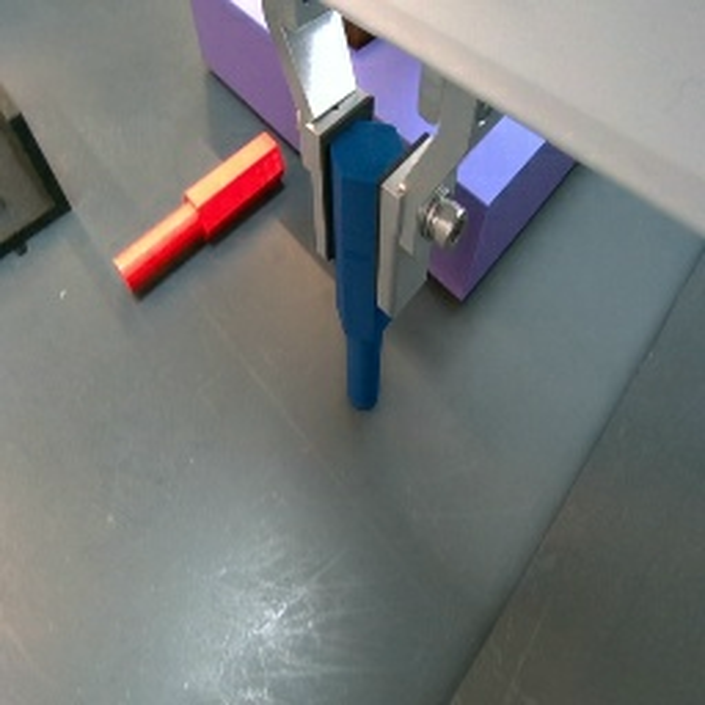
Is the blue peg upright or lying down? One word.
Upright
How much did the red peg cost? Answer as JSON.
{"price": null, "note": "can't tell from the photo"}
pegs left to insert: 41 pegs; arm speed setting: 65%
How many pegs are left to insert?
There are 41 pegs left to insert.
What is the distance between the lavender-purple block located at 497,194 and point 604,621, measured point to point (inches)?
4.8 in
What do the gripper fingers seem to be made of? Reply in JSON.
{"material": "metal"}
